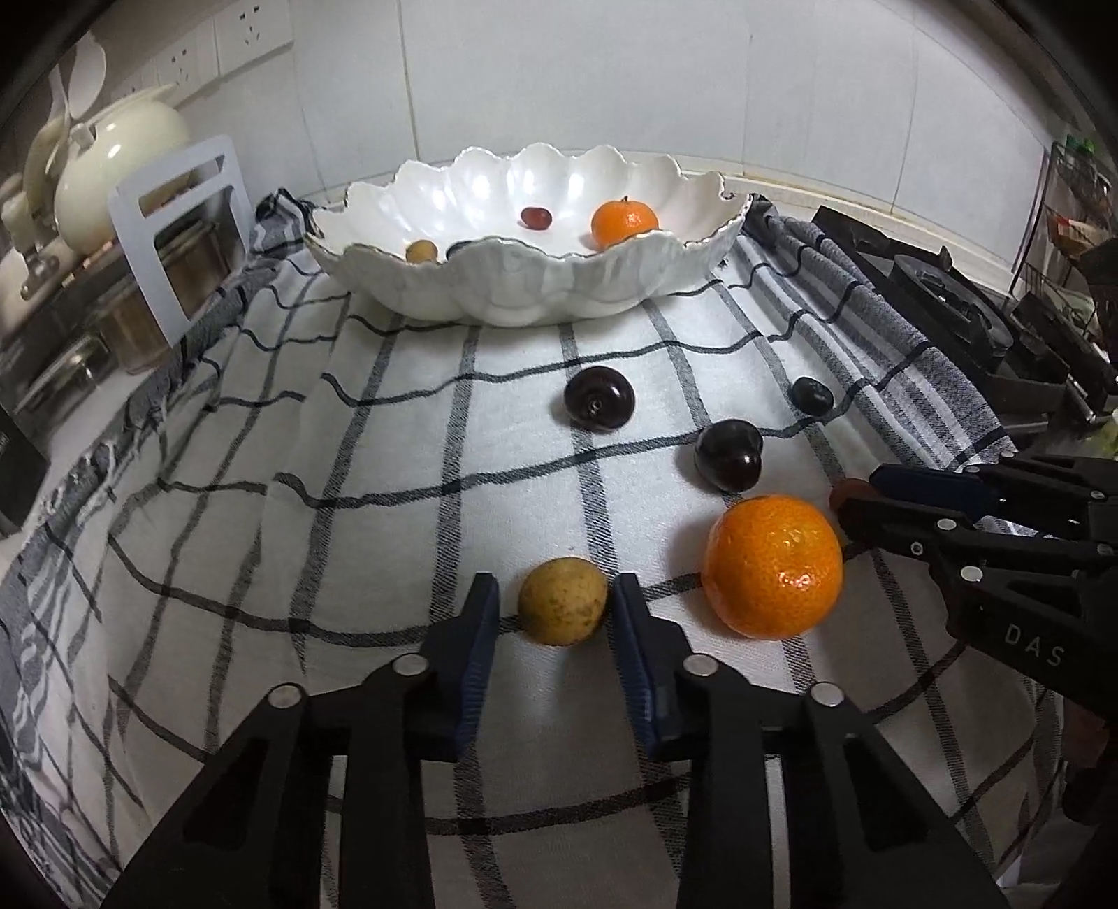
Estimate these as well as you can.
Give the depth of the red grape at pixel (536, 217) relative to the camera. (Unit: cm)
It's roughly 29.7 centimetres from the lens.

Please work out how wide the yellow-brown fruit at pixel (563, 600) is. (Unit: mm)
About 24 millimetres.

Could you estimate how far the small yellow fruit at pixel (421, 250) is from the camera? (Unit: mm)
About 256 millimetres.

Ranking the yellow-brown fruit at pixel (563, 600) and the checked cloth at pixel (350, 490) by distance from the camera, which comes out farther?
The checked cloth is the more distant one.

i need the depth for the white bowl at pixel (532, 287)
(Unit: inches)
Depth: 6.5 inches.

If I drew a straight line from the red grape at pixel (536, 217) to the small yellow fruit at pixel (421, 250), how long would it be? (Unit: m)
Straight line: 0.100 metres.

